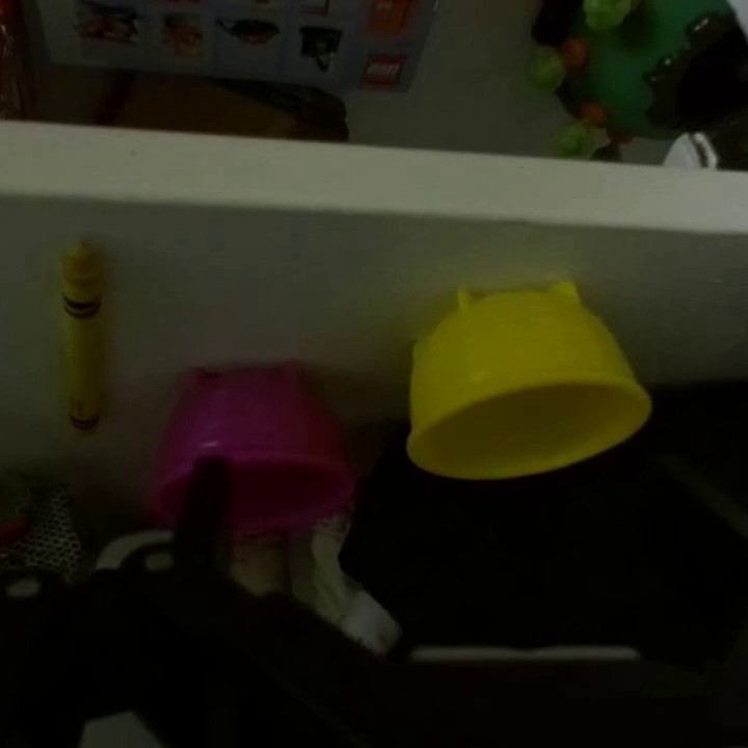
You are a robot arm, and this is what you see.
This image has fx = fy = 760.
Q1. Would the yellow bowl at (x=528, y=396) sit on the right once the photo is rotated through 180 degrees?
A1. No

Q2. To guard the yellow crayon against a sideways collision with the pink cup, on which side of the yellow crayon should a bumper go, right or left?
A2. Right

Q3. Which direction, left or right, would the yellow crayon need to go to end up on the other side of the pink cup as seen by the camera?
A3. Right

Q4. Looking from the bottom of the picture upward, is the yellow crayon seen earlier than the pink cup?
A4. No

